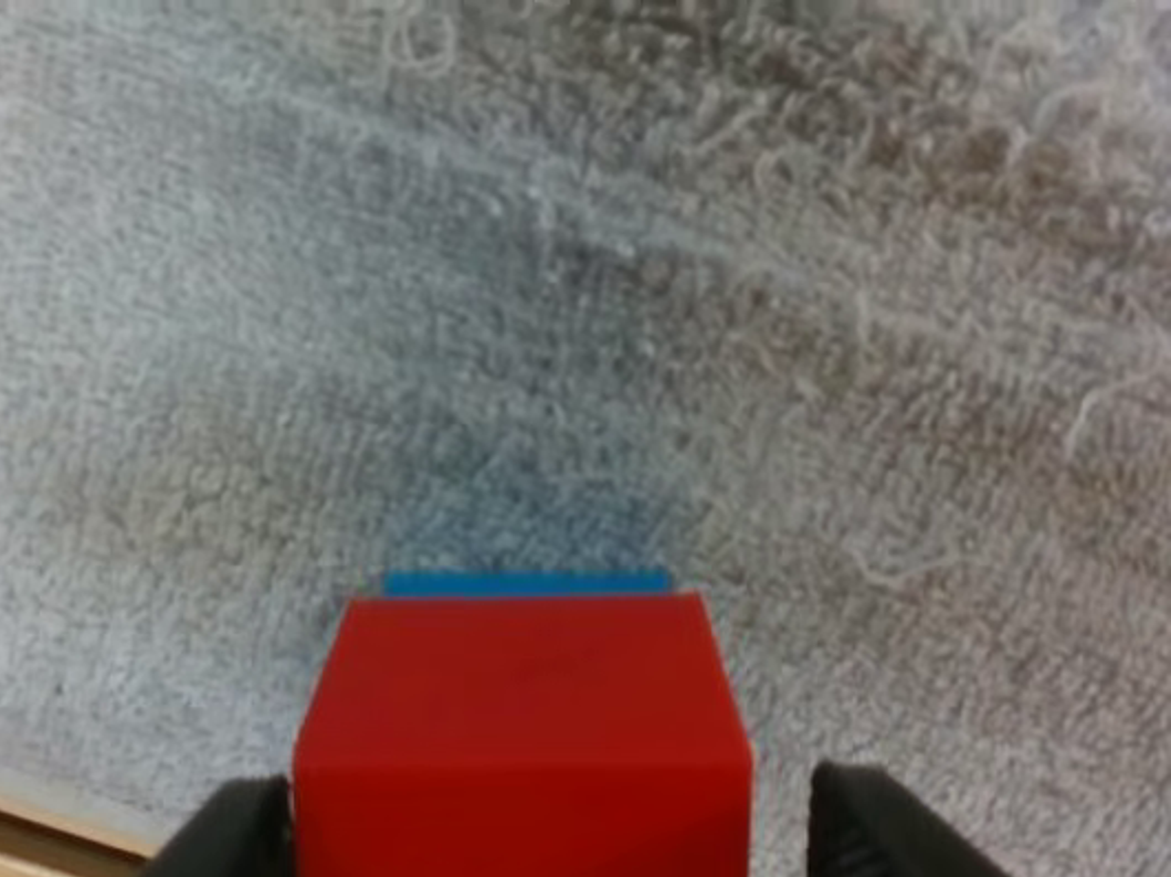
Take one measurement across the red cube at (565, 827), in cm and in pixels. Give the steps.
Real size ~ 4.3 cm
Opposite edges: (297, 827), (747, 827)
Size in pixels = 747 - 297 = 450 px
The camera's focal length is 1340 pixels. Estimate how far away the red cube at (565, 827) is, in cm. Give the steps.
Distance from the camera = focal length * real size / size in pixels = 1340 * 4.3 / 450 = 12.8 cm
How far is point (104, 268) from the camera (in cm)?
17.5
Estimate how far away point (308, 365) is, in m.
0.180
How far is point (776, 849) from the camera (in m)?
0.210
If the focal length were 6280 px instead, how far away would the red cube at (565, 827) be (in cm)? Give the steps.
Distance from the camera = focal length * real size / size in pixels = 6280 * 4.3 / 450 = 60.0 cm
